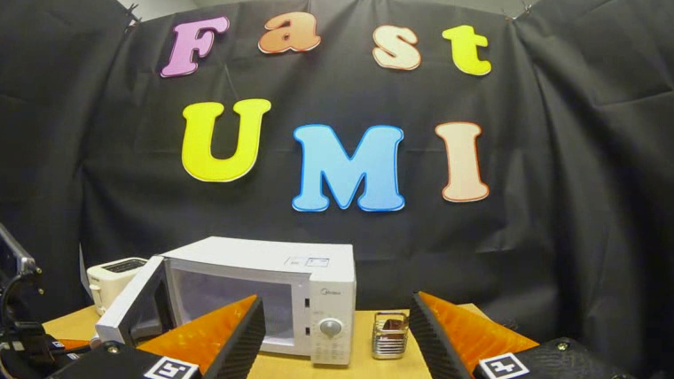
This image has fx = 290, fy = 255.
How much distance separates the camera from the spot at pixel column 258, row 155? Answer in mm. about 869 millimetres
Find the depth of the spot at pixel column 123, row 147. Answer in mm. about 864 millimetres
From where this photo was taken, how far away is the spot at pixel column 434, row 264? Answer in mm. about 829 millimetres
